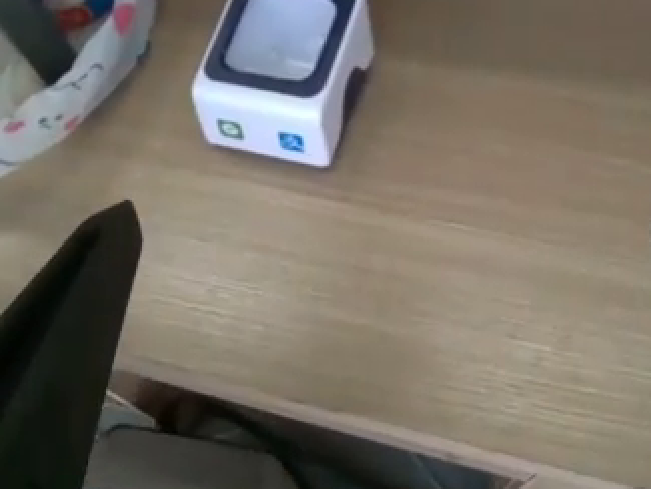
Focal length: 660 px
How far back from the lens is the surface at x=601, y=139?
43.2 cm.
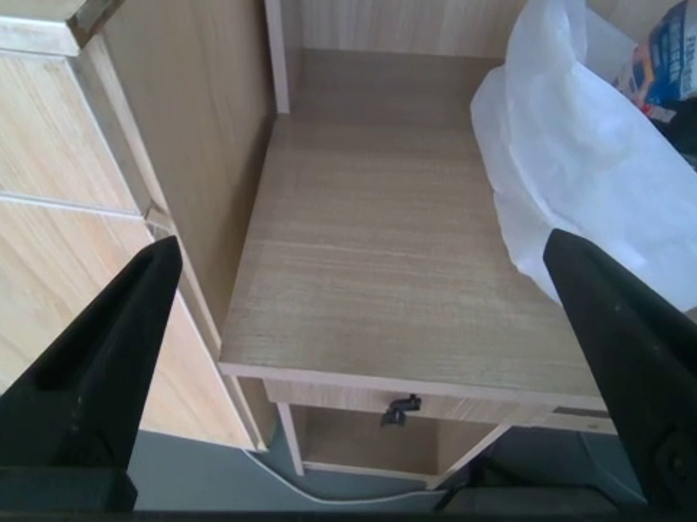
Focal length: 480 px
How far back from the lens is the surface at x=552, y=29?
43.5 cm.
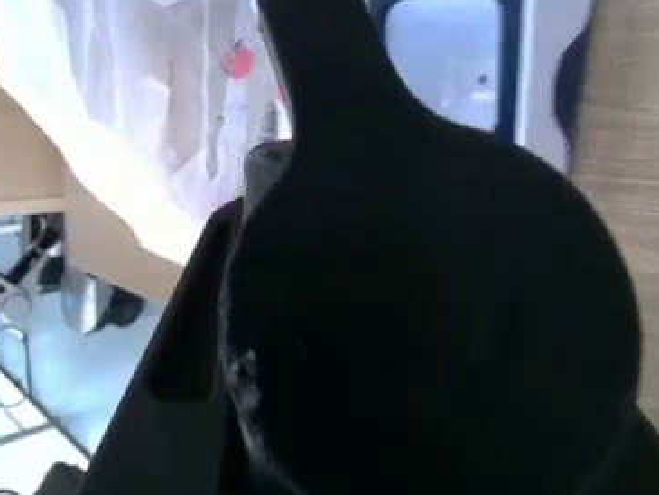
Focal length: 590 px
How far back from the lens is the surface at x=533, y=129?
27.6 cm.
